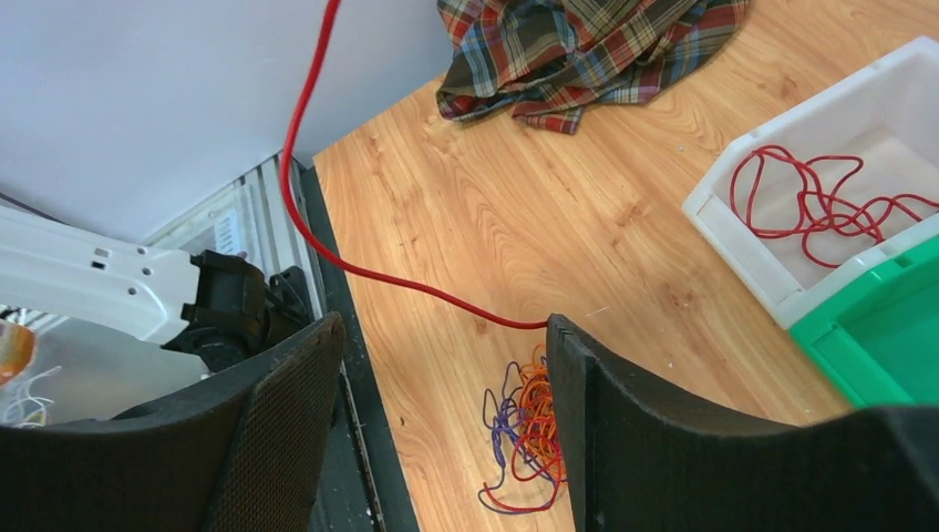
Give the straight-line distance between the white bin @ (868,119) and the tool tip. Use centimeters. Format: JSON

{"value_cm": 39.0}

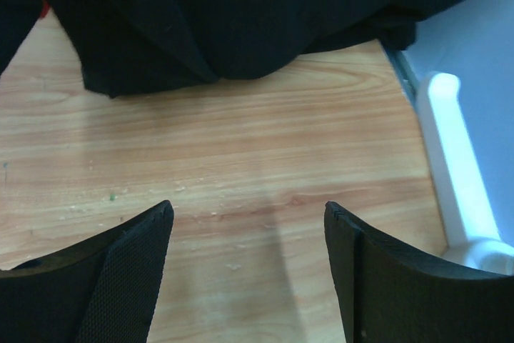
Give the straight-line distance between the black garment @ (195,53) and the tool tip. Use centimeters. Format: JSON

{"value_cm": 8.3}

